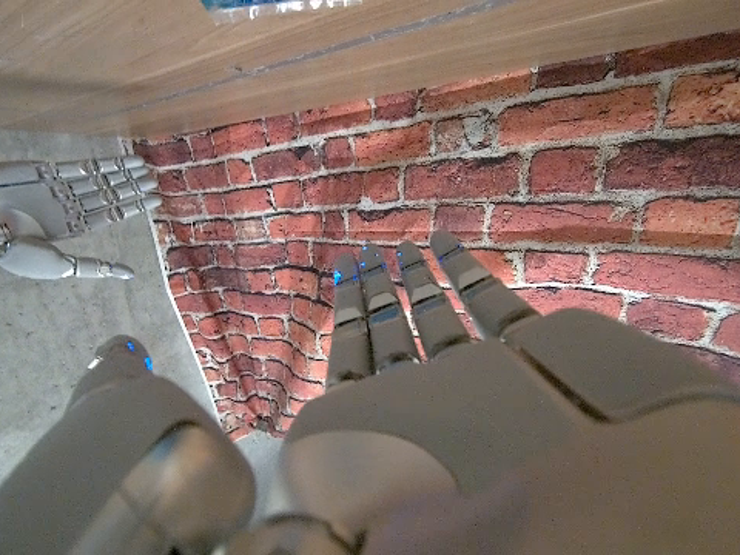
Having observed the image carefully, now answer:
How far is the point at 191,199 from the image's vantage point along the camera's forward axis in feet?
3.307

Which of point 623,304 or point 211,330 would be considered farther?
point 211,330

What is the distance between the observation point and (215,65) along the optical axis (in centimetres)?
40.8

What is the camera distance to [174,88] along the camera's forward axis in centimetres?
49.0

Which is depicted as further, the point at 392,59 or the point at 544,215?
the point at 544,215

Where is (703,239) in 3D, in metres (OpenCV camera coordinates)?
(0.414, -0.042, 0.463)

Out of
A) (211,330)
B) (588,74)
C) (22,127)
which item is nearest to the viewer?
(588,74)

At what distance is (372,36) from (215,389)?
1.162 metres

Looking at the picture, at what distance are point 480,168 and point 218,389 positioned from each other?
1.083 metres

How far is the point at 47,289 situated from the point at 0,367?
0.173 meters

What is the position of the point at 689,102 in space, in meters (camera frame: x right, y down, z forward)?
(0.388, -0.195, 0.455)

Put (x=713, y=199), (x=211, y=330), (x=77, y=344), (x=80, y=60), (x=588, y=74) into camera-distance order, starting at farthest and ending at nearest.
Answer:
(x=211, y=330) > (x=77, y=344) > (x=588, y=74) > (x=713, y=199) > (x=80, y=60)

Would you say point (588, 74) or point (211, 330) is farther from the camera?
point (211, 330)

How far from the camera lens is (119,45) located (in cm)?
33.1

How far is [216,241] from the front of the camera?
3.294 ft

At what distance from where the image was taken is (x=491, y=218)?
0.573m

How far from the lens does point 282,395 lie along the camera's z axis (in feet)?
3.271

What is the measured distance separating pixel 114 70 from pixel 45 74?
84 mm

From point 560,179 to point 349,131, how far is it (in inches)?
15.51

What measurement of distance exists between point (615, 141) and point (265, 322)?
87.4 cm

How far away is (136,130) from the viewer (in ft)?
2.651

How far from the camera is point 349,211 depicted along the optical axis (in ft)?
2.377

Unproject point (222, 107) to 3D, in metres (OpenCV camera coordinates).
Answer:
(-0.277, -0.291, 0.628)
